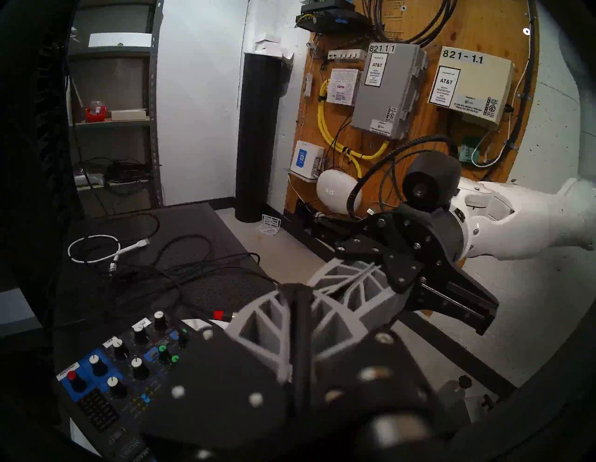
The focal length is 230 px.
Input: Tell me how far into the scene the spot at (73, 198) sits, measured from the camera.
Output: 51.4 cm
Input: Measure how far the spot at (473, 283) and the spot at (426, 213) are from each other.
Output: 5.4 cm
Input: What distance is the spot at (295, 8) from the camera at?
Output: 122.9 cm
